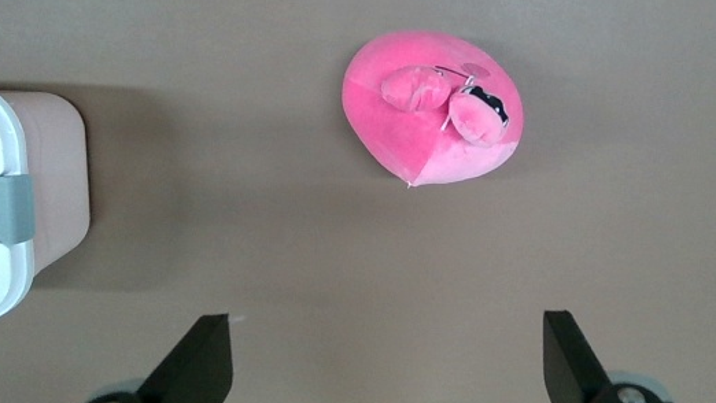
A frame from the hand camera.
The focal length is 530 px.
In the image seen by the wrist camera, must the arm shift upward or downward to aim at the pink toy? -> up
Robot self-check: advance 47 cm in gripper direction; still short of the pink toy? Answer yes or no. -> no
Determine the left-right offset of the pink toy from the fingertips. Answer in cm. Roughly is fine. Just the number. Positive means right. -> +2
